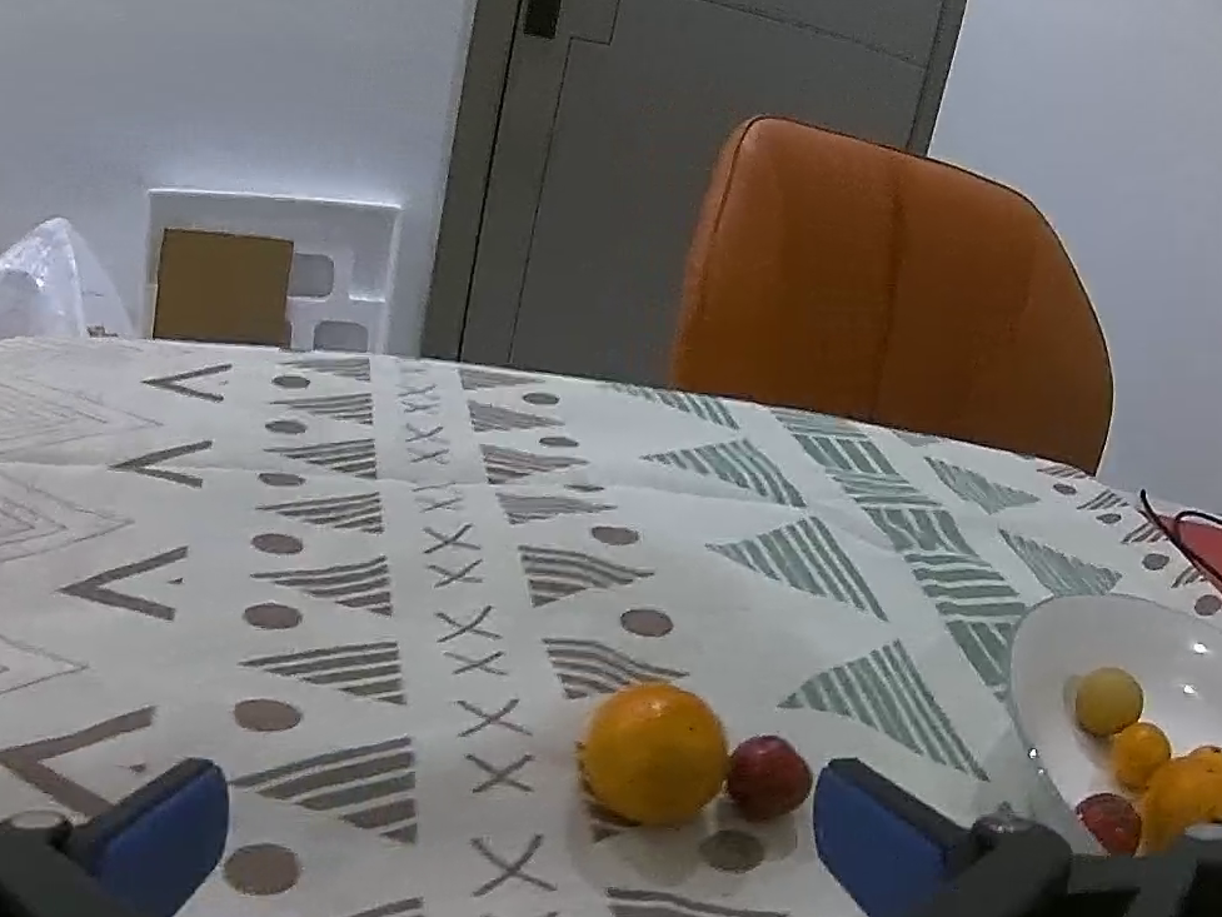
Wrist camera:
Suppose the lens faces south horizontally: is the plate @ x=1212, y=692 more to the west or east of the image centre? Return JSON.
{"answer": "west"}

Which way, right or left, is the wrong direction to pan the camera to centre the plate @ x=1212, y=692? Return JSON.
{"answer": "left"}

